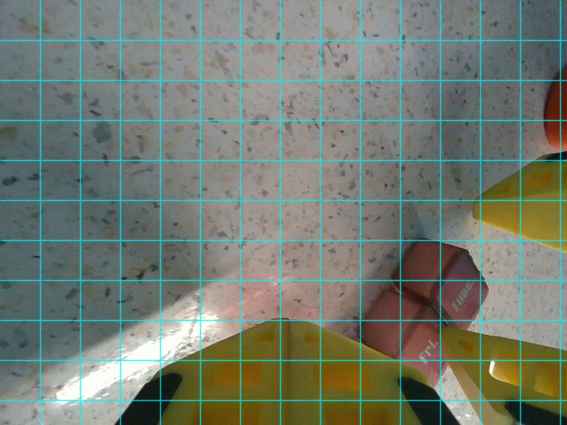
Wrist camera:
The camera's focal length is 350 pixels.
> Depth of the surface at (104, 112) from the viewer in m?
approximately 0.08 metres
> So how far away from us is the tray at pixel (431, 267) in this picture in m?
approximately 0.14 metres
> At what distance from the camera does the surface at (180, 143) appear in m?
approximately 0.09 metres
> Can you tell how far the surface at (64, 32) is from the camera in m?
approximately 0.08 metres
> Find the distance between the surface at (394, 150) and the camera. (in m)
approximately 0.14 metres
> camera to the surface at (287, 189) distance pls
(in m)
approximately 0.12 metres
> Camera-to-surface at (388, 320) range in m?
approximately 0.14 metres
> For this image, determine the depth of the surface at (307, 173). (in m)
approximately 0.12 metres
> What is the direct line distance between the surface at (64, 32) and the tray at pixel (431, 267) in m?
approximately 0.14 metres
